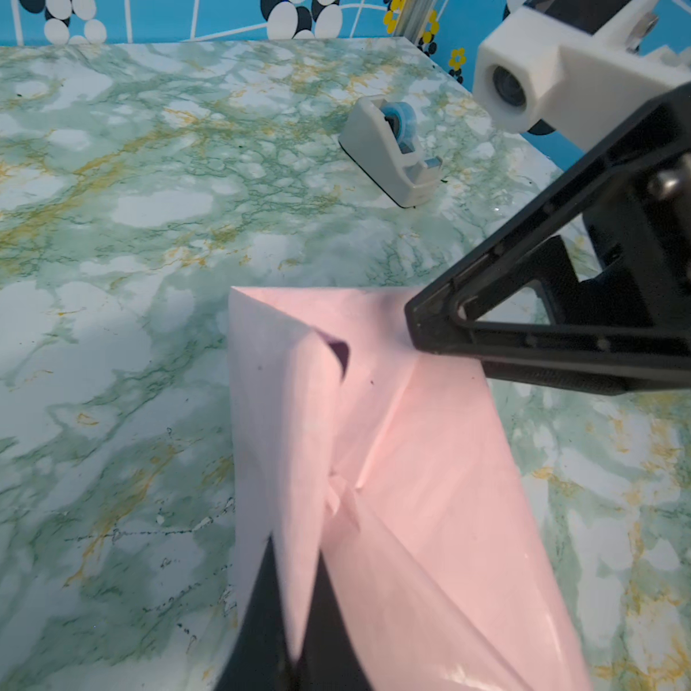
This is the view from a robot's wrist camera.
Depth estimate for the small white-grey tape dispenser, please. Measure in mm.
Answer:
About 396 millimeters.
The small white-grey tape dispenser — how long is it, in mm?
Answer:
About 118 millimeters.
What distance is the paper from the camera at, in mm?
Answer:
About 113 millimeters.
